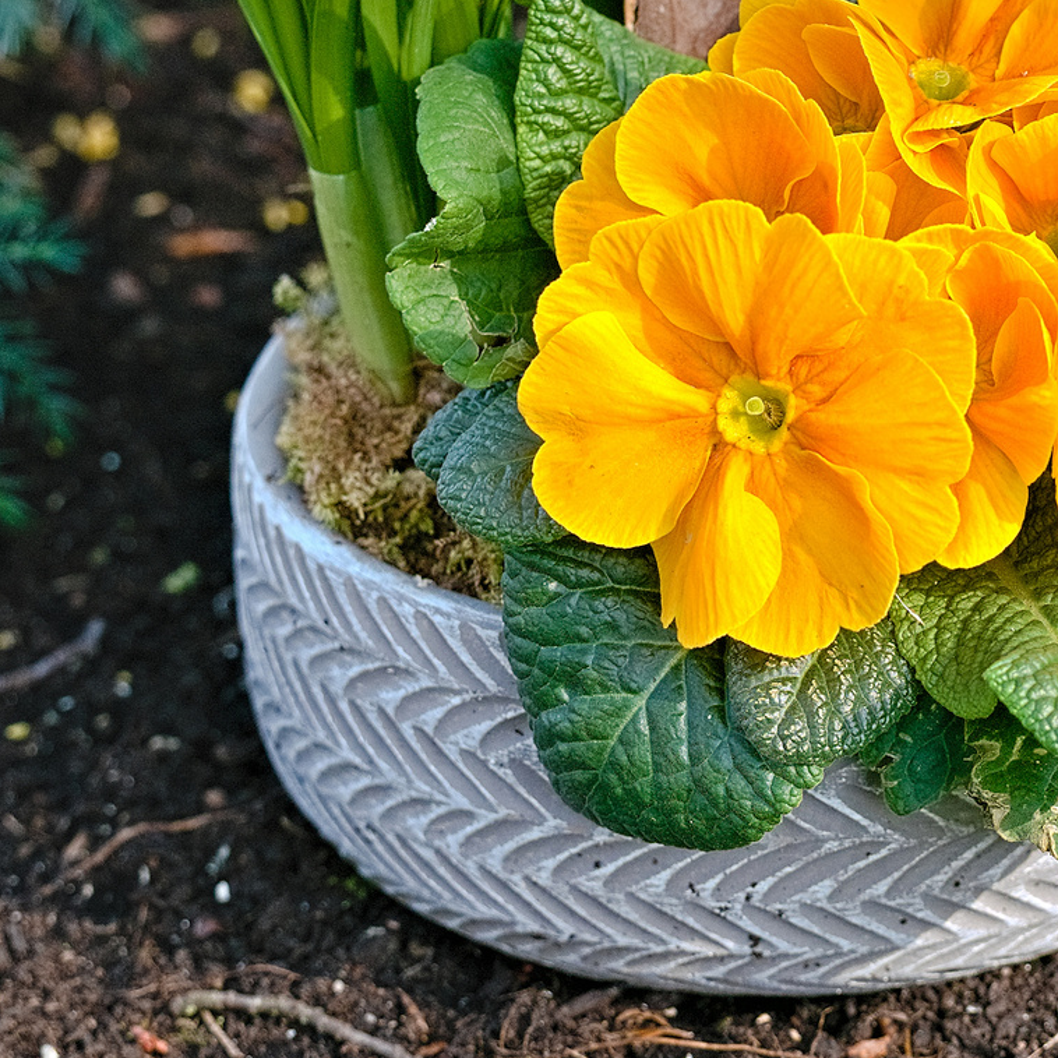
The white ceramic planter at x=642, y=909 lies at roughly 53.5 cm from the camera.
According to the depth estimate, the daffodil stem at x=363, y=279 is 54.7 cm from the camera.
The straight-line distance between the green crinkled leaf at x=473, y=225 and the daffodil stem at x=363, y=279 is 4.9 cm.
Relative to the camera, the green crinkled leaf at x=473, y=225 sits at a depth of 50.9 cm.
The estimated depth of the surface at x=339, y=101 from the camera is 52.1 cm.
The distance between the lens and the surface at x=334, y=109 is 52.3 cm.
